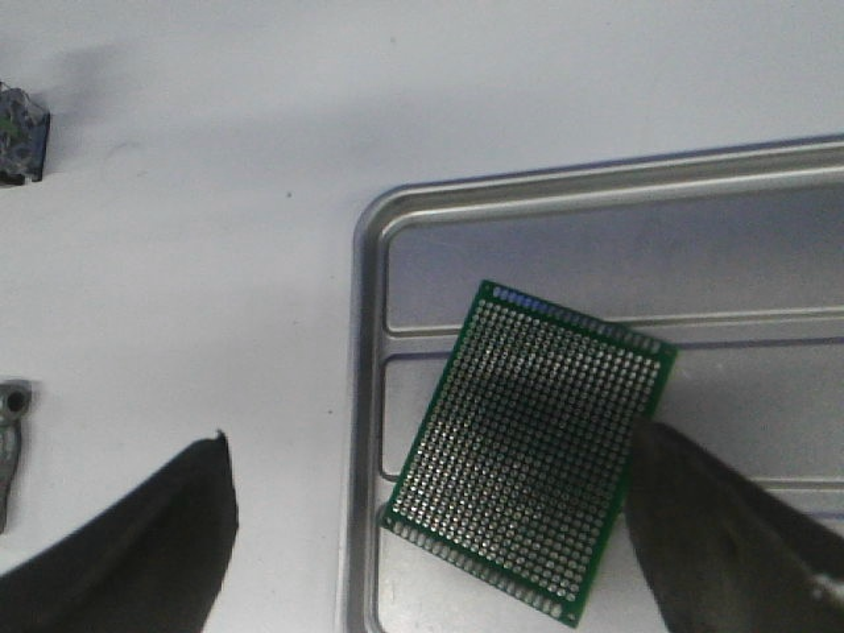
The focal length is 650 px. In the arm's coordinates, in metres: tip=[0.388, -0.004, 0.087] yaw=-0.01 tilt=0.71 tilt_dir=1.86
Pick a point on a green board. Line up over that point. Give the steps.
Green board: pixel (511, 487)
Spot straight below the gripper: (501, 492)
Offset right in the picture: about 0.003 m
Offset up in the picture: about 0.001 m
Picture right, in the arm's axes = (cos(yaw), sin(yaw)) = (cos(-0.01), sin(-0.01)) = (1.000, -0.010)
Picture up, in the arm's axes = (-sin(yaw), cos(yaw)) = (0.010, 1.000)
Move = offset right * picture right + offset up * picture up = 0.003 * (1.000, -0.010) + 0.001 * (0.010, 1.000) = (0.003, 0.001) m
New position = tip + move = (0.388, -0.004) + (0.003, 0.001) = (0.391, -0.003) m
Distance to move = sqrt(0.003^2 + 0.001^2) = 0.003 m
Lined up before the move (within 0.02 m)? 0.003 < 0.02, so yes
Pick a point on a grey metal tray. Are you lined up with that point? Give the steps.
Grey metal tray: pixel (710, 251)
Spot straight below the gripper: (501, 492)
Offset right in the picture: about 0.065 m
Offset up in the picture: about 0.067 m
Picture right, in the arm's axes = (cos(yaw), sin(yaw)) = (cos(-0.01), sin(-0.01)) = (1.000, -0.010)
Picture up, in the arm's axes = (-sin(yaw), cos(yaw)) = (0.010, 1.000)
Move = offset right * picture right + offset up * picture up = 0.065 * (1.000, -0.010) + 0.067 * (0.010, 1.000) = (0.066, 0.066) m
New position = tip + move = (0.388, -0.004) + (0.066, 0.066) = (0.454, 0.062) m
Distance to move = sqrt(0.066^2 + 0.066^2) = 0.093 m
Lined up (within 0.02 m)? 0.093 >= 0.02, so no
